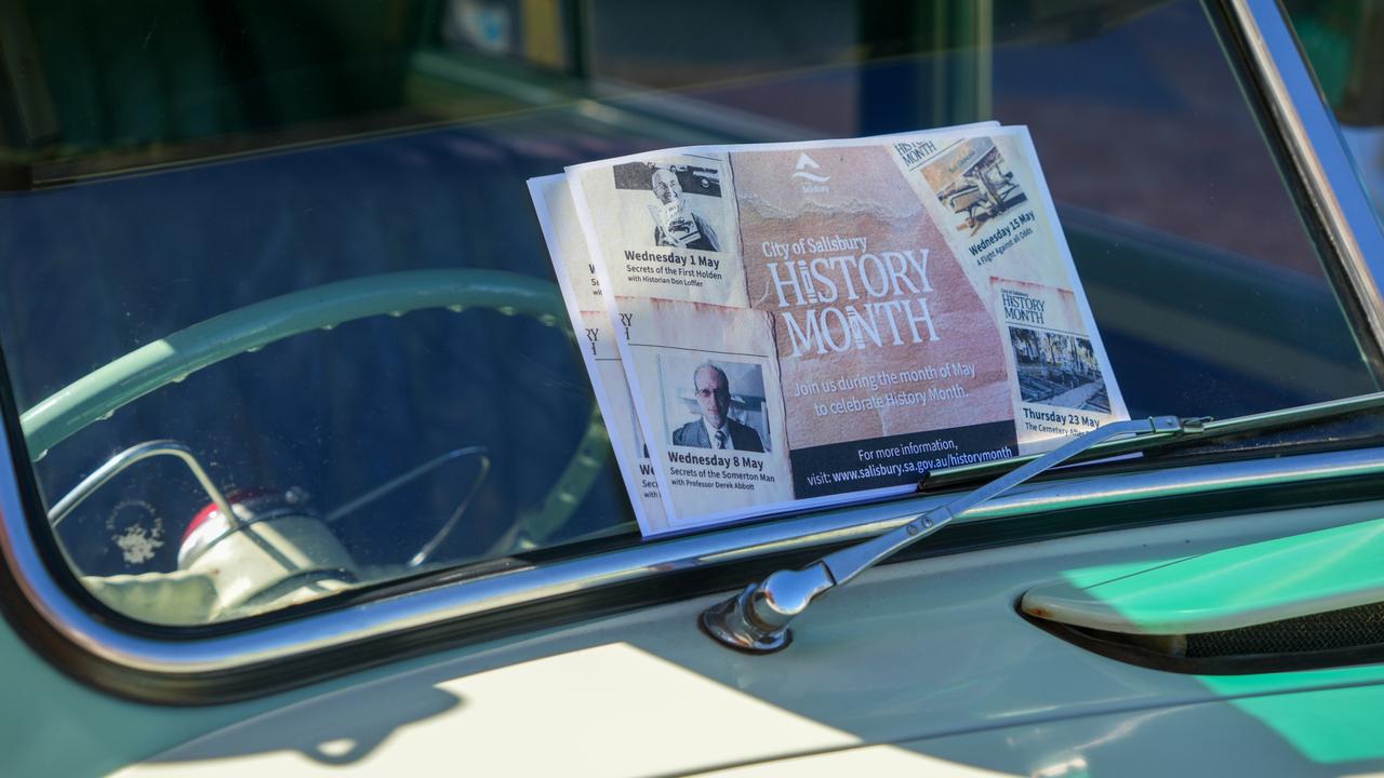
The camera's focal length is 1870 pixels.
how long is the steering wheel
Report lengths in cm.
Roughly 34.3 centimetres.
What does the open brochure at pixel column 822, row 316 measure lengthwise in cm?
Roughly 30.9 centimetres.
